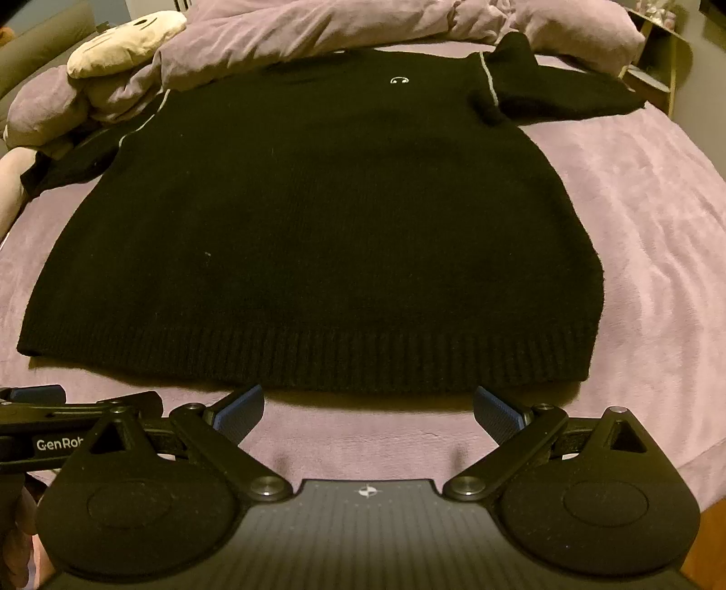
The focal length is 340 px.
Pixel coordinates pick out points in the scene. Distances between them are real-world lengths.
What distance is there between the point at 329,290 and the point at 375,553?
192 millimetres

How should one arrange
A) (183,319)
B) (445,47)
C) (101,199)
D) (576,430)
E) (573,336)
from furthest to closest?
(445,47)
(101,199)
(183,319)
(573,336)
(576,430)

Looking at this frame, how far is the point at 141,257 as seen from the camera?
0.264 meters

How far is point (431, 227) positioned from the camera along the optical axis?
24.8cm

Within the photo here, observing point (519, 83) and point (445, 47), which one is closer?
point (519, 83)

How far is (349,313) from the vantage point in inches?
8.45

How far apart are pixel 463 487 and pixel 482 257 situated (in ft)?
0.641

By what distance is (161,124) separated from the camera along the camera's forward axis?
42.3 cm

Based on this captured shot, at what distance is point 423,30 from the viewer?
1.681 ft

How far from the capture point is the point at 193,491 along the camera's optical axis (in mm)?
51

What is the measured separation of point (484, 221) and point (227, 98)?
46.4 centimetres

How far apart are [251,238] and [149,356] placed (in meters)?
0.122

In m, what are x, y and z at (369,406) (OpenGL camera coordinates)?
(0.001, -0.056, -0.191)

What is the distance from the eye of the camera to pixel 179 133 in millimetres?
394

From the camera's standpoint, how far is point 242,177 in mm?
305

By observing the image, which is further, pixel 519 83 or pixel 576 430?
pixel 519 83

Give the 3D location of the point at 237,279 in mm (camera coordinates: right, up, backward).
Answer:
(-97, 21, -238)

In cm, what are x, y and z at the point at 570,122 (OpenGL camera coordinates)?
(26.3, 24.2, -33.5)

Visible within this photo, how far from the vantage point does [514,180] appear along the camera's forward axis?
0.878ft

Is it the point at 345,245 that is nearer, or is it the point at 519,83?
the point at 345,245

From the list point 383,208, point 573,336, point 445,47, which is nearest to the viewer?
point 573,336

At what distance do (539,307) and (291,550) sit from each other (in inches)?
7.98

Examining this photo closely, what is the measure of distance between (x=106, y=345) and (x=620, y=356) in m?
0.388
